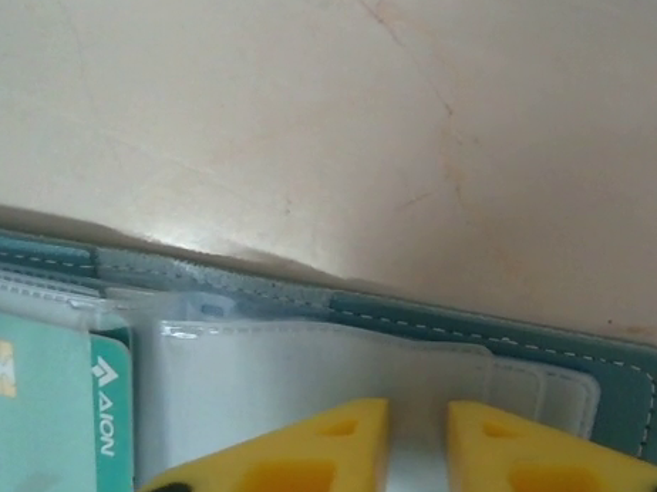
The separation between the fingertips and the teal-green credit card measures 68 mm.
